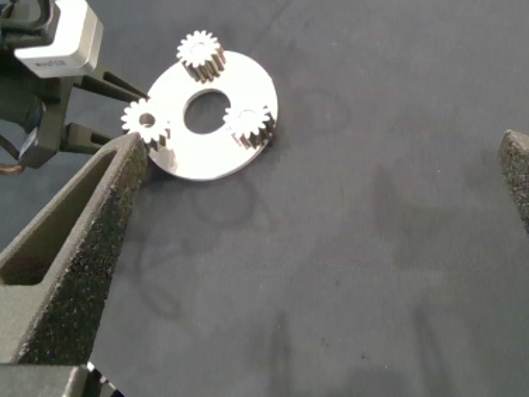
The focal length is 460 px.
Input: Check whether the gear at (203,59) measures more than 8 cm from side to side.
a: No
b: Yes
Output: a: No
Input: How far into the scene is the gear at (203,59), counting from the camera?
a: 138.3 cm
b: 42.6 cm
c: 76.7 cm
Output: b: 42.6 cm
